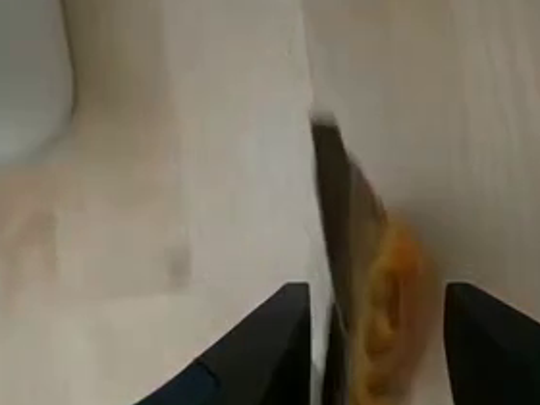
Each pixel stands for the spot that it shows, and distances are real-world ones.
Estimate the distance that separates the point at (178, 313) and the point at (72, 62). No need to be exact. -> Around 9 centimeters.
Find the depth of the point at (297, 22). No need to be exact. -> Close to 20 centimeters.
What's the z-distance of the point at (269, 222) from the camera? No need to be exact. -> Its depth is about 20 centimeters.
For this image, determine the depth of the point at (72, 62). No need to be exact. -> Roughly 22 centimeters.
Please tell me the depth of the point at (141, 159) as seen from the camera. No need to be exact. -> The point at (141, 159) sits about 21 centimeters away.
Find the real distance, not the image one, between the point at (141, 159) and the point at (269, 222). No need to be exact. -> ~5 centimeters
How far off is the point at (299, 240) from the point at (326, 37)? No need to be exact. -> The distance is about 7 centimeters.
